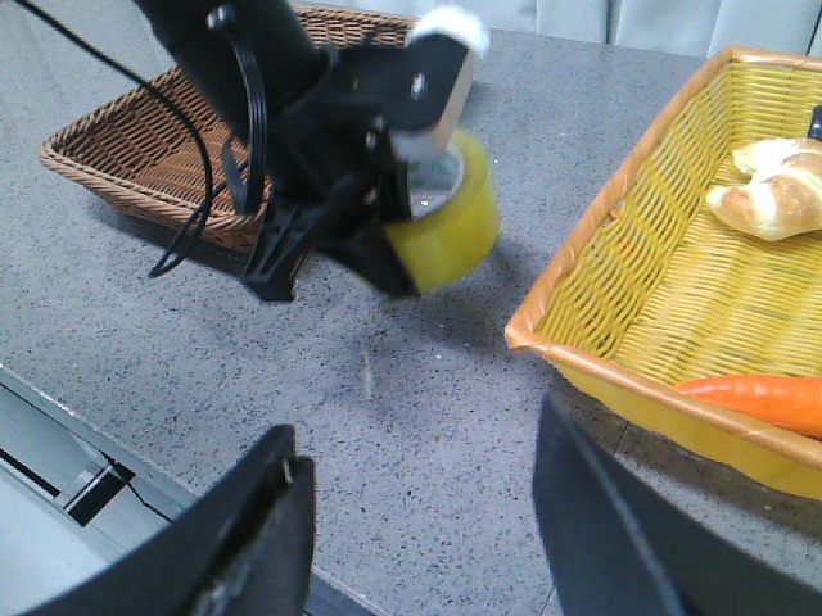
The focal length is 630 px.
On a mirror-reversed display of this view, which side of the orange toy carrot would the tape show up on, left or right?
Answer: right
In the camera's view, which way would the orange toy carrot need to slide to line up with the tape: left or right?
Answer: left
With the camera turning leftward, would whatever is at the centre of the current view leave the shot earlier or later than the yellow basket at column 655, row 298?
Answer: later
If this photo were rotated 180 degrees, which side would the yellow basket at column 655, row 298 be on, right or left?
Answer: left
